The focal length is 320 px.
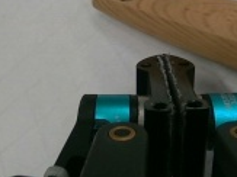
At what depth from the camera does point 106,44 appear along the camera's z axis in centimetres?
14.1

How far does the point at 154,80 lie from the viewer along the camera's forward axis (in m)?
0.084

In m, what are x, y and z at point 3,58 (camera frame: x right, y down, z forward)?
(-0.064, -0.017, 0.177)

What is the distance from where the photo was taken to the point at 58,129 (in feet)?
0.449

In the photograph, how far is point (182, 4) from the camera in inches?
4.16

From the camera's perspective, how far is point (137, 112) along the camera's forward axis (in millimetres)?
81

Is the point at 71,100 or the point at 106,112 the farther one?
the point at 71,100

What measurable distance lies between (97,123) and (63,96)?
6.6cm

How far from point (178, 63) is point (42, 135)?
7.5cm

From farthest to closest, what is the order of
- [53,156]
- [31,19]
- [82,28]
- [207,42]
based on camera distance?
1. [31,19]
2. [82,28]
3. [53,156]
4. [207,42]

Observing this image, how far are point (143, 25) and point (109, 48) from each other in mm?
24

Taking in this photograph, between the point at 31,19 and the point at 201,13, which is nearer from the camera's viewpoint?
the point at 201,13

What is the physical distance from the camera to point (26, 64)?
0.539 ft

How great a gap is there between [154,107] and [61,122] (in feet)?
0.235

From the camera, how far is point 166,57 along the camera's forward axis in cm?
9.6

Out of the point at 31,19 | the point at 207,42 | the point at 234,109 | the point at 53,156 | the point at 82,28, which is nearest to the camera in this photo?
the point at 234,109

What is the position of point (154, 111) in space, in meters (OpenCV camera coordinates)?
(0.008, 0.005, 0.072)

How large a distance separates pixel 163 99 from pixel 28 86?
9.9 cm

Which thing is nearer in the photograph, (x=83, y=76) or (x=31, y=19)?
(x=83, y=76)

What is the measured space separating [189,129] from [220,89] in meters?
0.040

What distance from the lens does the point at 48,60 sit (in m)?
0.157

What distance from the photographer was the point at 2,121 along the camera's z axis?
0.515 ft

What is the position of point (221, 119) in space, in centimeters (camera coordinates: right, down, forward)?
(2.5, 0.7, 7.5)
